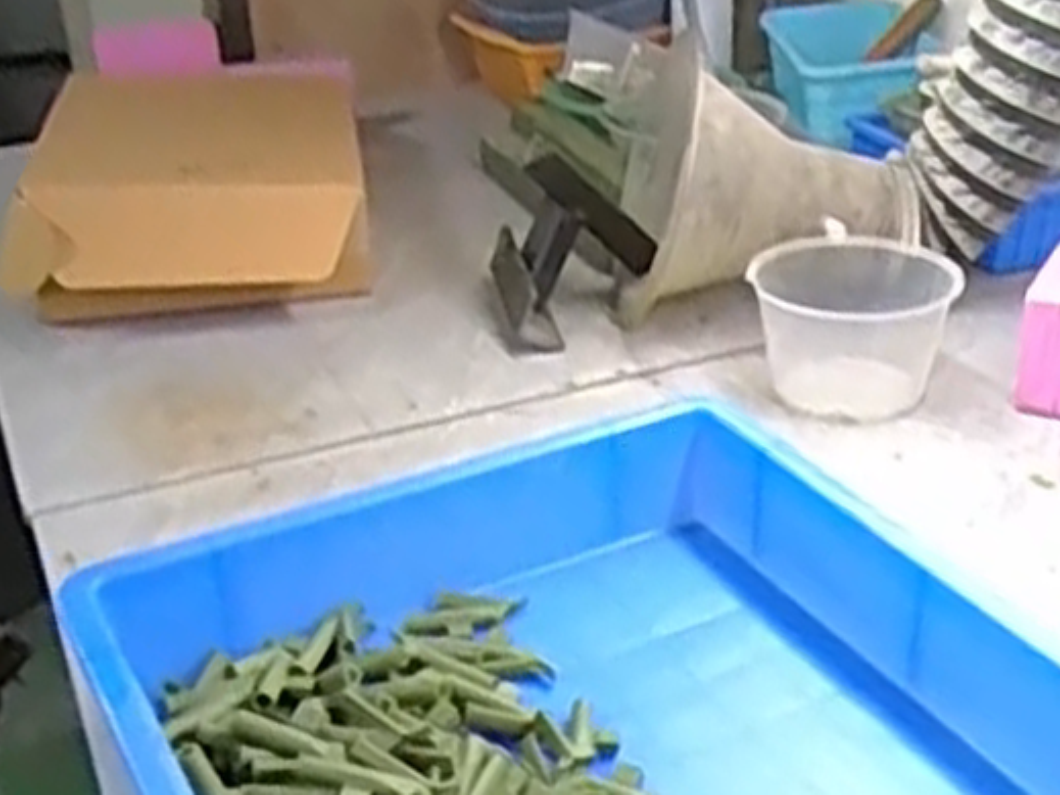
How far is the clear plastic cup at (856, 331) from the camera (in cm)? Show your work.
Endpoints: (745, 280), (965, 280)
Actual size ~ 15.7 cm
Size in pixels = 965 - 745 = 220 px
Focal length ~ 1510 px
Distance = focal length * actual size / size in pixels = 1510 * 15.7 / 220 = 107.8 cm
